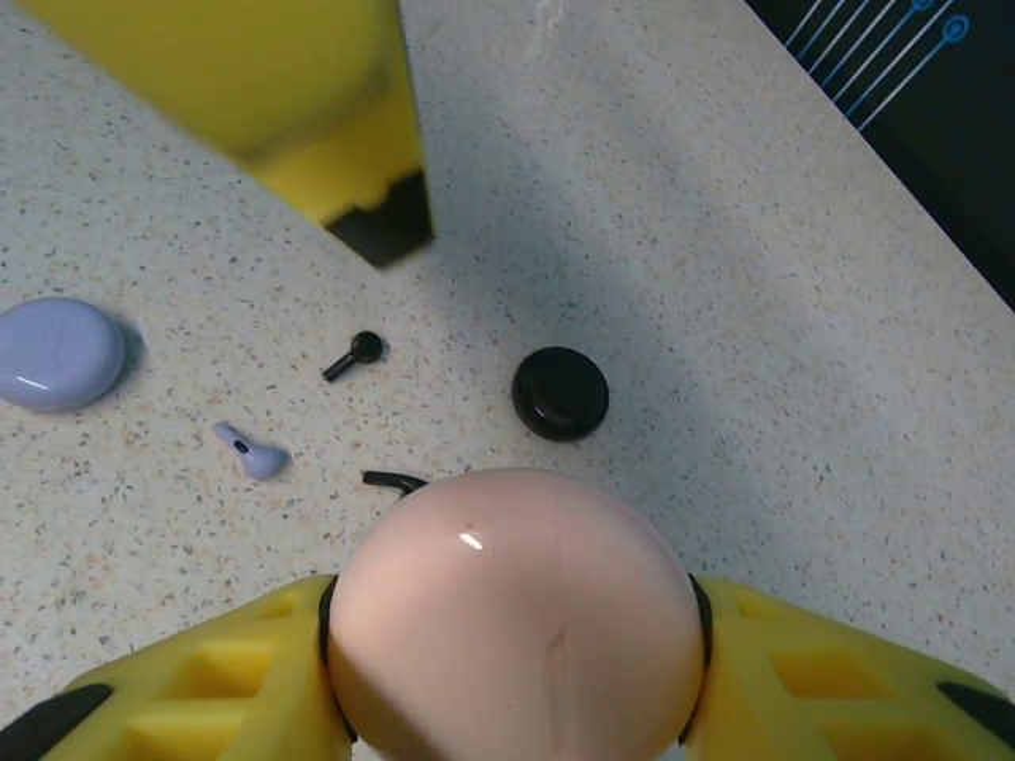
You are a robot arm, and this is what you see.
Width of the black case at 560,392 please.
1. 5 centimetres 2. 3 centimetres 3. 2 centimetres
1.
camera to the lavender earbud at 251,455 distance pls
1. 118 centimetres 2. 71 centimetres 3. 25 centimetres 4. 42 centimetres
3.
closer one? the pink case at 516,611 / the black case at 560,392
1. the pink case 2. the black case
1.
Guess how far the lavender case at 56,352 is from the lens.
1. 16 centimetres 2. 6 centimetres 3. 10 centimetres 4. 25 centimetres
4.
